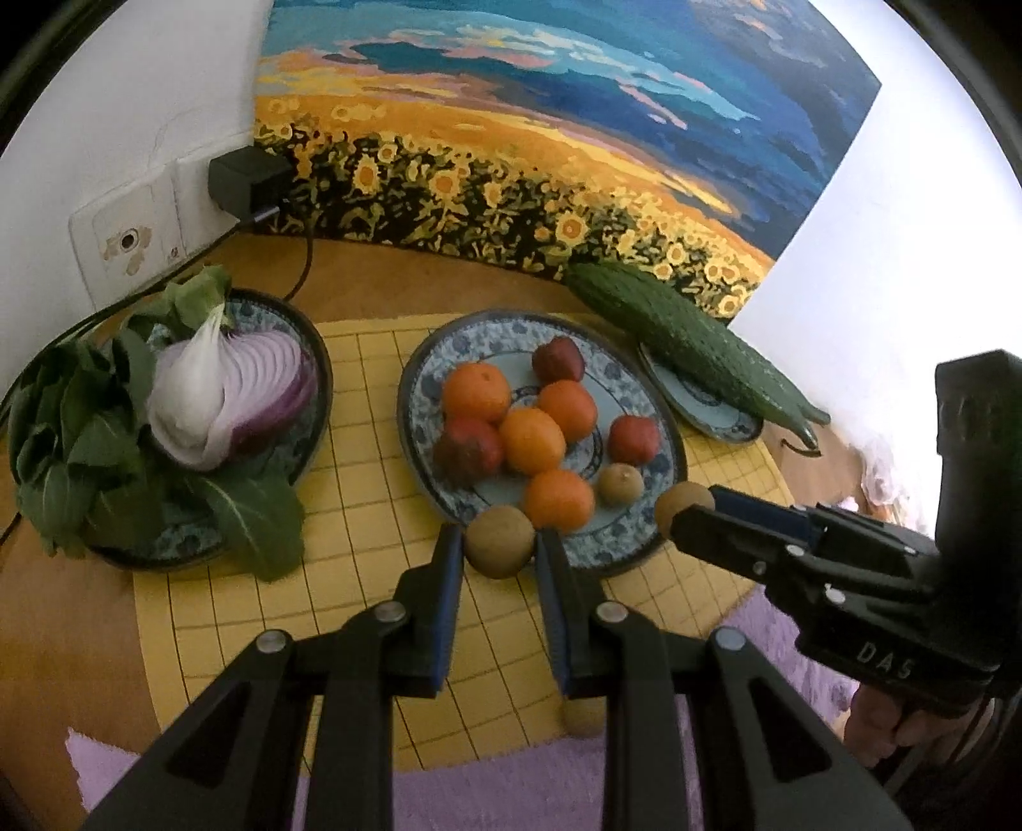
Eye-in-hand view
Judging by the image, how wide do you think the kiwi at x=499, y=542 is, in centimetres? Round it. 2 cm
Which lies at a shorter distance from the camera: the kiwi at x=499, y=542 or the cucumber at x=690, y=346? the kiwi
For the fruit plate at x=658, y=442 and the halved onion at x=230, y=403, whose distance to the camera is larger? the fruit plate
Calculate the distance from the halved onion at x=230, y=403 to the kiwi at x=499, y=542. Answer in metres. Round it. 0.11 m
